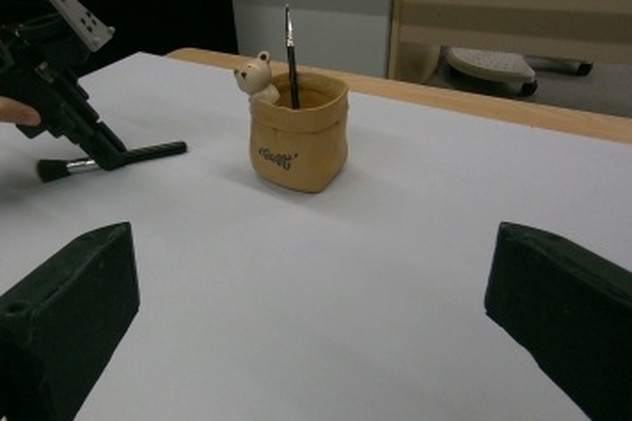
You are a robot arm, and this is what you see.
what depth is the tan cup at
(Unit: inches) ~11.4 inches
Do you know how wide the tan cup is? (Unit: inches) ~3.0 inches
